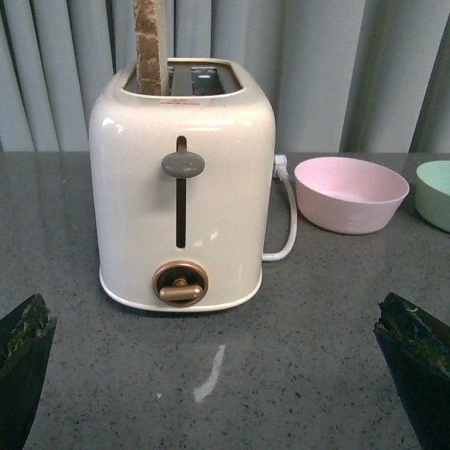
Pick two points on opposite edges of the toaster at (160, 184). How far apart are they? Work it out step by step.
Real span ≈ 11.6 cm
Endpoints: (93, 184), (270, 184)
Span in pixels = 270 − 93 = 177 px
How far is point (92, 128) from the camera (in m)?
0.251
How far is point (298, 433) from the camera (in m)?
0.226
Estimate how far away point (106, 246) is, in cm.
28.1
